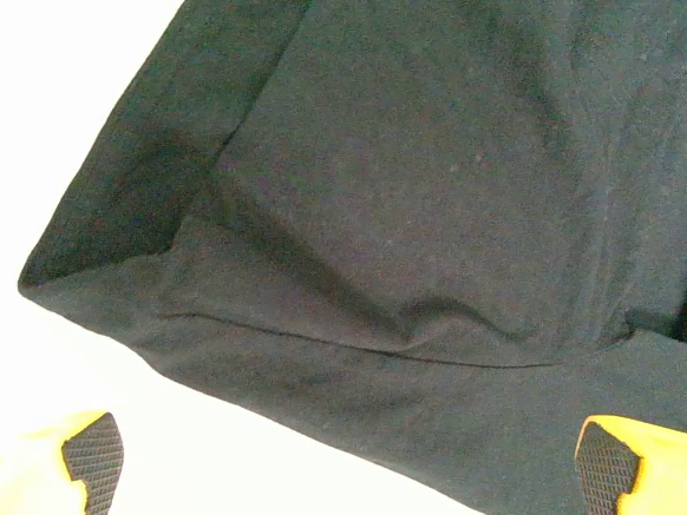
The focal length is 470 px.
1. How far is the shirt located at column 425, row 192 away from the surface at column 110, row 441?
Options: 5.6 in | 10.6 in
5.6 in
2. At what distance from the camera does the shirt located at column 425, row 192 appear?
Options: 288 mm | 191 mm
191 mm
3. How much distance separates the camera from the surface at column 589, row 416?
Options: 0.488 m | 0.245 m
0.245 m
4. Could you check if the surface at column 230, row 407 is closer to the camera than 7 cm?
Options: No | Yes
No
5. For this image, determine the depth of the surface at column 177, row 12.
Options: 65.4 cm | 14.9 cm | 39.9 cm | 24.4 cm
14.9 cm
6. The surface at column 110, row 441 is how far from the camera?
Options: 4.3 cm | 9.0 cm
9.0 cm
